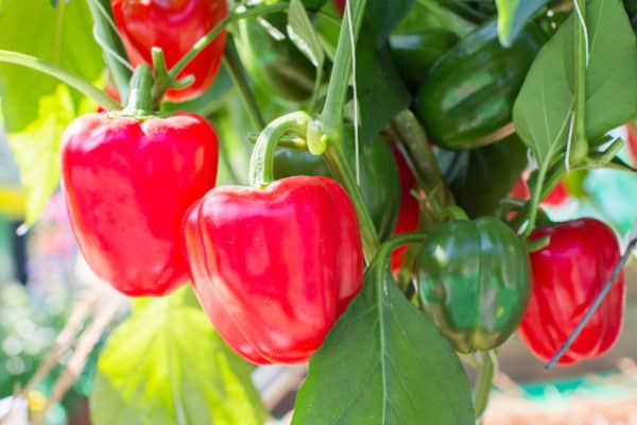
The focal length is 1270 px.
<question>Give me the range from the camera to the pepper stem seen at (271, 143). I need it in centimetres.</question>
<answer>around 62.7 cm</answer>
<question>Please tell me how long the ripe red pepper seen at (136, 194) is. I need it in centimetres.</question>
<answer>around 11.9 cm</answer>
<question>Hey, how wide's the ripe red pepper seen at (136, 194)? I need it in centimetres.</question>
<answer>around 7.9 cm</answer>
